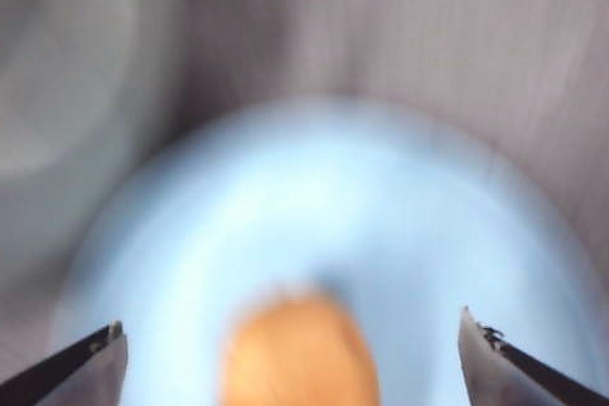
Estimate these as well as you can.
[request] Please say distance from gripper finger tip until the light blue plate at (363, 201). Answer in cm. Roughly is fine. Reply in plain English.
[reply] The gap is 11 centimetres.
